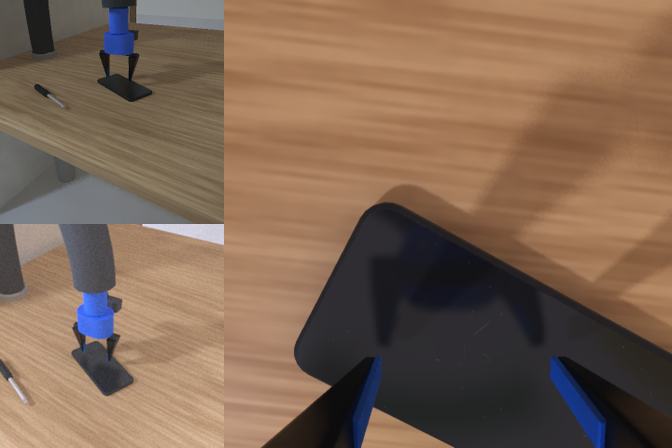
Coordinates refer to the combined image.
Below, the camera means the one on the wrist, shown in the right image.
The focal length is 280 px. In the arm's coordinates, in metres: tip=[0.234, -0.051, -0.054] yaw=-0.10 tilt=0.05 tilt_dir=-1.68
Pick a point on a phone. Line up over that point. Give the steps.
Phone: pixel (477, 341)
Where the gripper would land: (463, 351)
Gap right in the image ≈ 0.005 m
Gap up in the image ≈ 0.003 m
Image right, in the arm's axes = (cos(yaw), sin(yaw)) = (cos(-0.10), sin(-0.10)) = (0.995, -0.100)
Image up, in the arm's axes = (-sin(yaw), cos(yaw)) = (0.100, 0.995)
Move = gap right × image right + gap up × image up = 0.005 × (0.995, -0.100) + 0.003 × (0.100, 0.995) = (0.005, 0.002) m
Goal = tip + move = (0.234, -0.051) + (0.005, 0.002) = (0.239, -0.049) m
Distance to move = √(0.005² + 0.002²) = 0.005 m
Already lined up (within 0.02 m)? 0.005 < 0.02, so yes
